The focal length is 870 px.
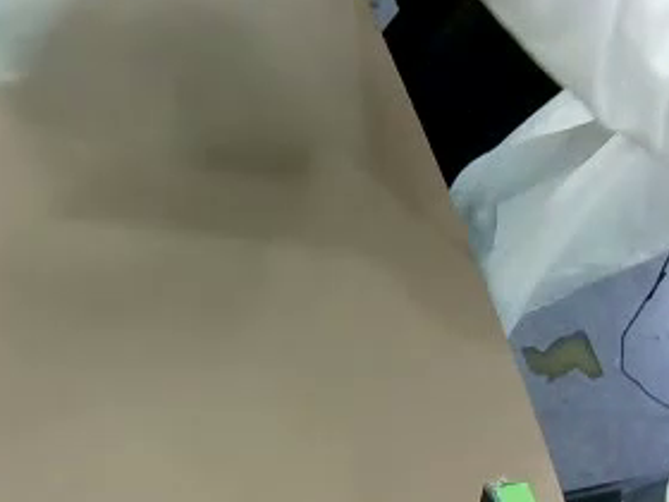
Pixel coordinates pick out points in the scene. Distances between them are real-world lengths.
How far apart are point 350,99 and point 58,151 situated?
27.7 centimetres

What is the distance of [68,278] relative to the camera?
2.038 ft

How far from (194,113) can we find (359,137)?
15.3 cm

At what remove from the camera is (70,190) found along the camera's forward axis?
0.654 m

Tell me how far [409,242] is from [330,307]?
10.3 cm

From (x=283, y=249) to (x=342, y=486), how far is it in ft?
0.643

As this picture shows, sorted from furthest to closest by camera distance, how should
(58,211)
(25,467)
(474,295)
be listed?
(474,295) → (58,211) → (25,467)

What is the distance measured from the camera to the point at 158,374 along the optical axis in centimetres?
61.6

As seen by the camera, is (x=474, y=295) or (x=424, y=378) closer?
(x=424, y=378)

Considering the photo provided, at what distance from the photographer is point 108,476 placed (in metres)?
0.570

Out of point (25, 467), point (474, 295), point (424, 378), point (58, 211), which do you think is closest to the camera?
point (25, 467)

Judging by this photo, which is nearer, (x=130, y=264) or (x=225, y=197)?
(x=130, y=264)

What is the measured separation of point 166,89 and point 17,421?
31.6cm

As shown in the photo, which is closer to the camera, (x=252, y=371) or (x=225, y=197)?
(x=252, y=371)

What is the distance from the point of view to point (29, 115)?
0.668 metres

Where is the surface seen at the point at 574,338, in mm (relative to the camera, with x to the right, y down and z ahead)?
(557, 195, 1938)

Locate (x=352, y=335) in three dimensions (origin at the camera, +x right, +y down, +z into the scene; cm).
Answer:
(1.5, 6.8, 69.2)

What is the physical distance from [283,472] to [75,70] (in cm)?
37.6

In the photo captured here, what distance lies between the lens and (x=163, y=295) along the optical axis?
0.646m

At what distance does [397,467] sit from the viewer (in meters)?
0.656

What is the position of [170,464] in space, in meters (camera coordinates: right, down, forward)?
(-0.114, 0.152, 0.591)

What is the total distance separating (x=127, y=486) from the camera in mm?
573

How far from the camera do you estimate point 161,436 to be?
59.8 cm
